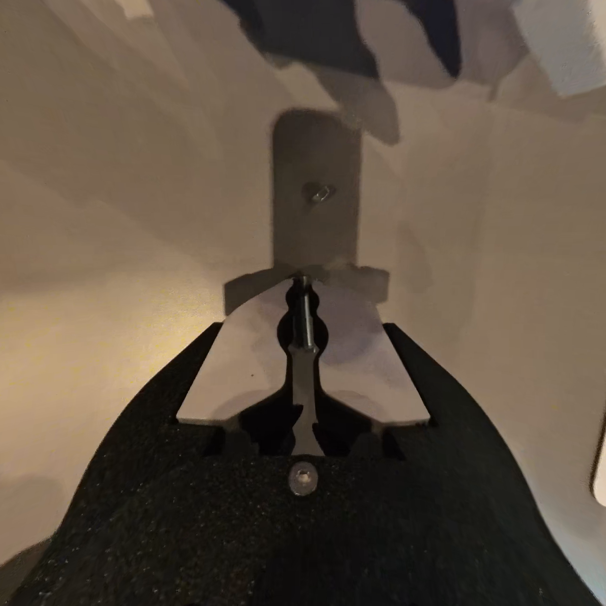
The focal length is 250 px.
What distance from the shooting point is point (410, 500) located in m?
0.045

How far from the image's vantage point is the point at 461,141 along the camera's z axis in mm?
153

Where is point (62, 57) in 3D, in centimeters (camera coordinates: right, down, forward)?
(-10.5, -10.7, 11.1)

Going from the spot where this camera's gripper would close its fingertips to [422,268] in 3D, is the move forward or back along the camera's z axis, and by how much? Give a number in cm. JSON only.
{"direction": "forward", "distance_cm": 1.9}

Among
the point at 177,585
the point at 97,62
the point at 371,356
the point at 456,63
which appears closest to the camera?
the point at 177,585

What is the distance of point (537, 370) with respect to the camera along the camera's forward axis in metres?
0.192

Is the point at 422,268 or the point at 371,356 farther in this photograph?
the point at 422,268

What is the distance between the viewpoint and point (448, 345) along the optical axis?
6.85 inches

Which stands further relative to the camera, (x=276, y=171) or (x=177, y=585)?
(x=276, y=171)

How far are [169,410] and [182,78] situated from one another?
5.79 inches

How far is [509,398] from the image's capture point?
0.191 meters

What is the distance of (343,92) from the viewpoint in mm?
136

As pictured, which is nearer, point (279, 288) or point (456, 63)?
point (279, 288)

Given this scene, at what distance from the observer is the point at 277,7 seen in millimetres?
124

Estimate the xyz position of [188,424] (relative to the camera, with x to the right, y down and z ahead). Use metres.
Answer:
(-0.028, 0.029, 0.062)

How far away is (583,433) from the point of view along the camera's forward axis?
212 mm

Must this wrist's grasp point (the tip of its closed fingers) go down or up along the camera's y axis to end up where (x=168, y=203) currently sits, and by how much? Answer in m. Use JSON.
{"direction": "up", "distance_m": 0.040}

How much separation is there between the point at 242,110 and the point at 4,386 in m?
0.182

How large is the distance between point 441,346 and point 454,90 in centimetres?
15.4

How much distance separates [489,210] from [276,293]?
152mm

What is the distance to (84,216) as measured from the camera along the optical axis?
122mm

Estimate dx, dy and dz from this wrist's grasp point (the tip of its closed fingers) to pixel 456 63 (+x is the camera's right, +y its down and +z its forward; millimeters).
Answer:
(87, -126, 2)

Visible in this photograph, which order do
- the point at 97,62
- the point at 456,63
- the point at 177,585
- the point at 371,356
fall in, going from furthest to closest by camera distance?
the point at 456,63 → the point at 97,62 → the point at 371,356 → the point at 177,585

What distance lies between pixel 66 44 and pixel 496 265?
0.841 ft

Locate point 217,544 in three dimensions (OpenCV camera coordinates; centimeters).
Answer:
(-1.4, 3.8, 4.0)

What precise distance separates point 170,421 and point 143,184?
0.383 ft

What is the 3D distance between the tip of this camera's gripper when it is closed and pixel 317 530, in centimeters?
11.2
